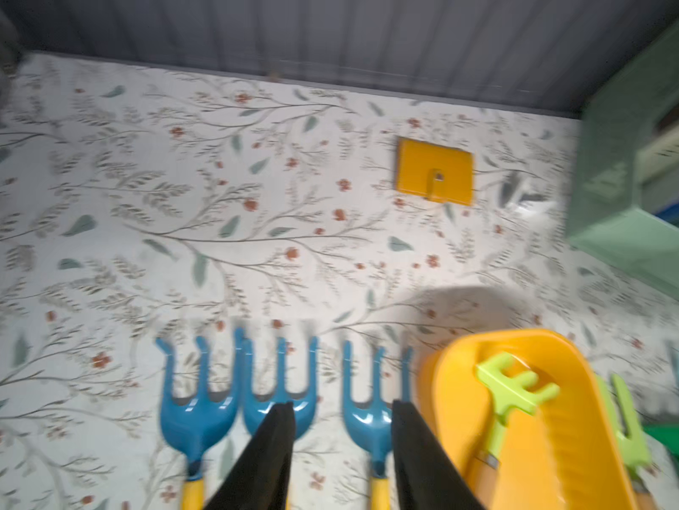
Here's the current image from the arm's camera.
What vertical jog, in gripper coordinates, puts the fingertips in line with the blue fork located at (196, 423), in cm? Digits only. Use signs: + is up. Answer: -16.0
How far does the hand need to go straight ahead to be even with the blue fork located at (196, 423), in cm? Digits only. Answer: 10.6
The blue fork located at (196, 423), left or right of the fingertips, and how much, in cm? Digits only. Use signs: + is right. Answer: -13.0
